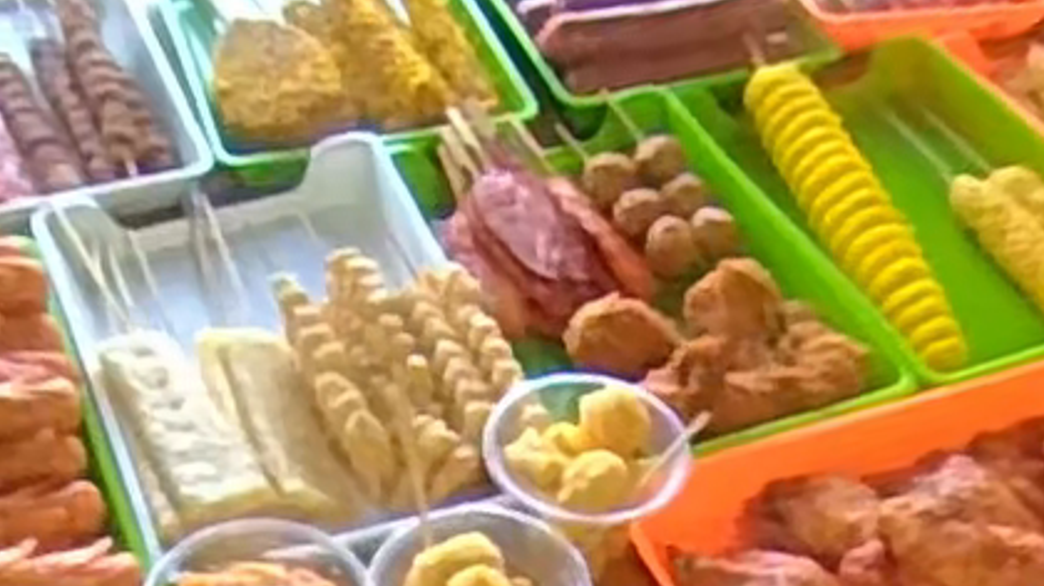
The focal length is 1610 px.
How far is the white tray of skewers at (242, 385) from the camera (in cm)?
88.8
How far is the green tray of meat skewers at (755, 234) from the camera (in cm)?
95.3
